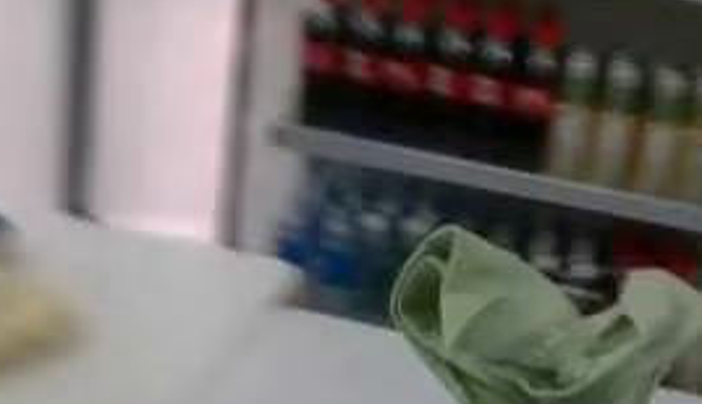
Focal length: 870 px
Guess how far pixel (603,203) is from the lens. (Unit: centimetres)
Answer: roughly 137.3 centimetres
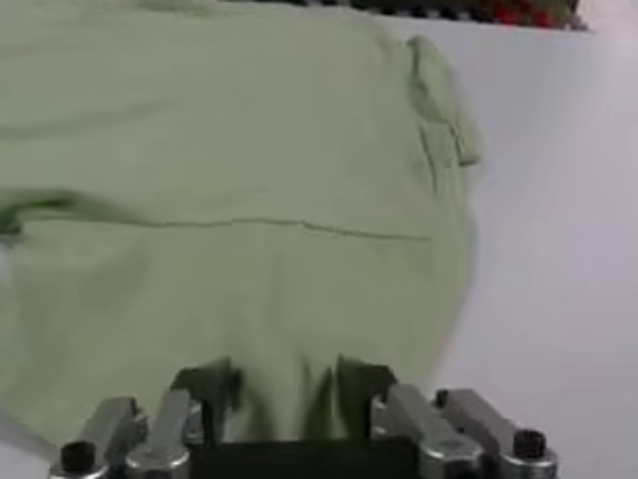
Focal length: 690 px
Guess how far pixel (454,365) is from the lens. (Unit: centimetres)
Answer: roughly 28.0 centimetres
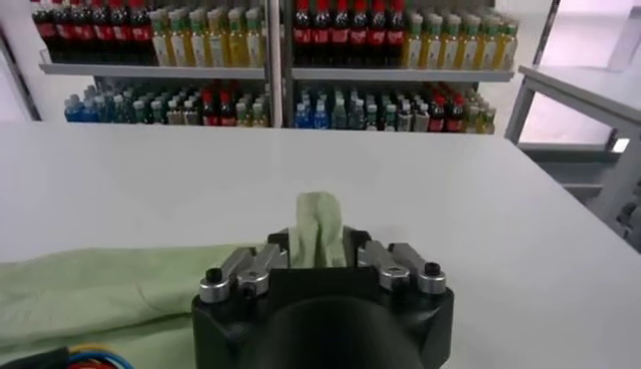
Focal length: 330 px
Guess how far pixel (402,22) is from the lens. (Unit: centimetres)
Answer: roughly 126.5 centimetres
